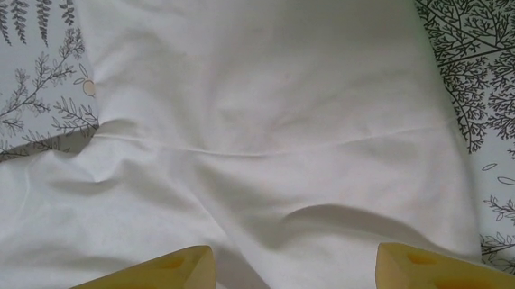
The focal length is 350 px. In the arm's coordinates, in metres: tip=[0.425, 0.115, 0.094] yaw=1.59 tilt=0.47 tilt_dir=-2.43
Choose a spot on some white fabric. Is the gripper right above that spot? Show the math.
White fabric: pixel (277, 131)
Going straight down, the gripper lands at: (344, 188)
Offset right in the picture ≈ -0.032 m
Offset up in the picture ≈ 0.027 m
Picture right, in the arm's axes = (cos(yaw), sin(yaw)) = (cos(1.59), sin(1.59)) = (-0.019, 1.000)
Picture up, in the arm's axes = (-sin(yaw), cos(yaw)) = (-1.000, -0.019)
Move = offset right · picture right + offset up · picture up = -0.032 · (-0.019, 1.000) + 0.027 · (-1.000, -0.019) = (-0.026, -0.033) m
New position = tip + move = (0.425, 0.115) + (-0.026, -0.033) = (0.399, 0.082) m
Distance to move = √((-0.026)² + (-0.033)²) = 0.042 m
Lined up (within 0.02 m)? 0.042 ≥ 0.02, so no
